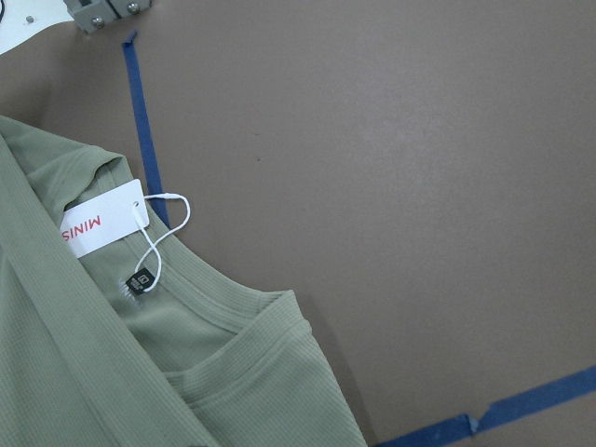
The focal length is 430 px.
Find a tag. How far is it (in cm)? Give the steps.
Pixel: (100, 221)
Opposite edges: (63, 238), (144, 201)
Size in pixels = √((144 − 63)² + (238 − 201)²) = 89 px
Physical size ≈ 6.0 cm
Distance from the camera = focal length × physical size ÷ size in pixels = 430 × 6.0 ÷ 89 = 29.0 cm
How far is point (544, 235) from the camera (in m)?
0.227
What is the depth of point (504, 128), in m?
0.257
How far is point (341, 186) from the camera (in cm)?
26.6
